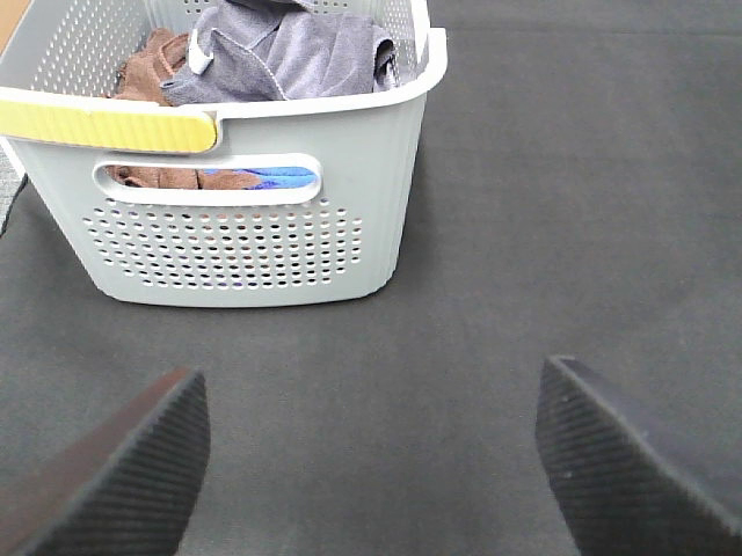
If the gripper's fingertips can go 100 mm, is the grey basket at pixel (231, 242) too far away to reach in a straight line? Yep.
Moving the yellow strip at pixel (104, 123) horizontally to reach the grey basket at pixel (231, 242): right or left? Right.
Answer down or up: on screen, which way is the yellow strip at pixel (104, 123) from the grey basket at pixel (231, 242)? Up.
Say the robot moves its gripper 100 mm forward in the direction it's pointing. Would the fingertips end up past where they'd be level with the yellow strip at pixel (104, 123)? Nope.
